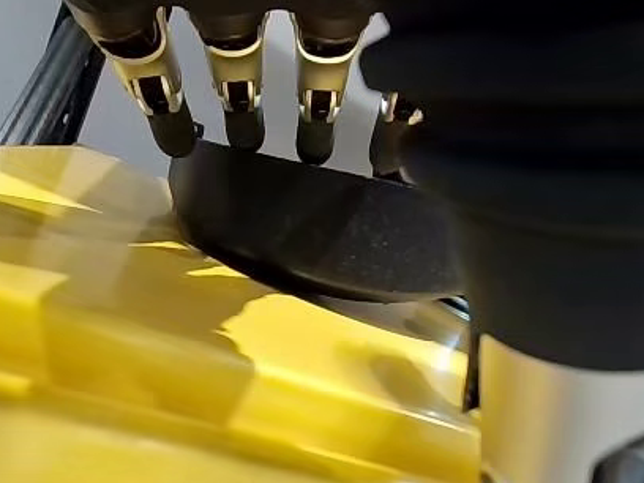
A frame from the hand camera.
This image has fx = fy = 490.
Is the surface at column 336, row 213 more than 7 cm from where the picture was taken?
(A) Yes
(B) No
(A) Yes
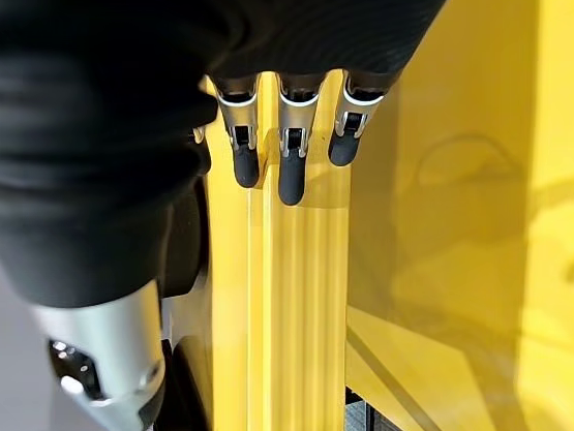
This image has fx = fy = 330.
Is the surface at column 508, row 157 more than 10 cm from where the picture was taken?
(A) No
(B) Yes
(B) Yes
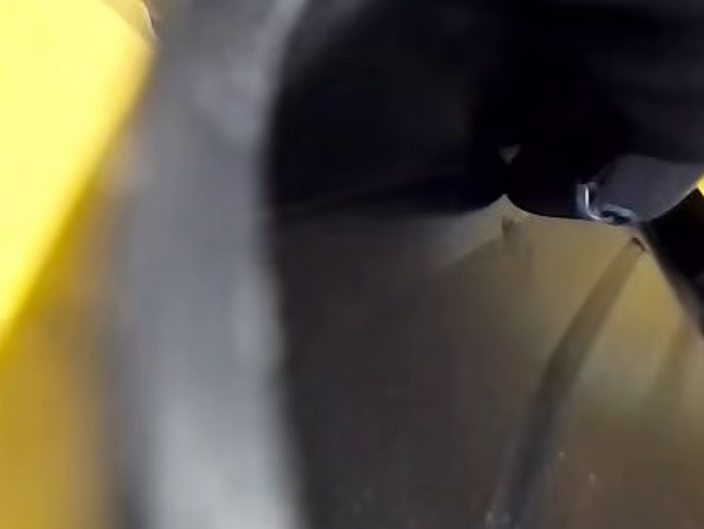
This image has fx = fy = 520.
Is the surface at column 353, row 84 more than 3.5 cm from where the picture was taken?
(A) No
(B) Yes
(B) Yes
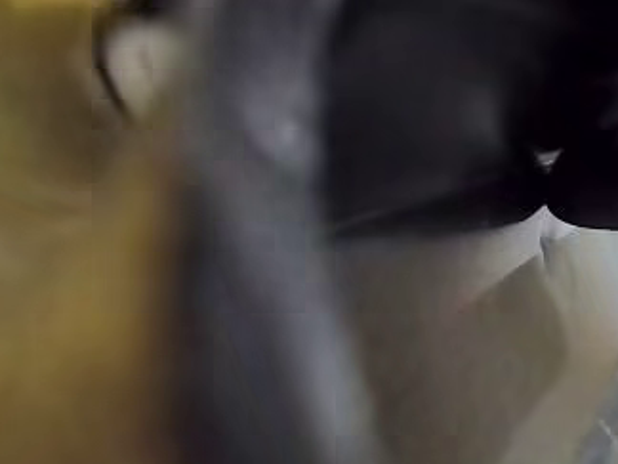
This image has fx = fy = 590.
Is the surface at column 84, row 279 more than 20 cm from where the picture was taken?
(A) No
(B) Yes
(A) No
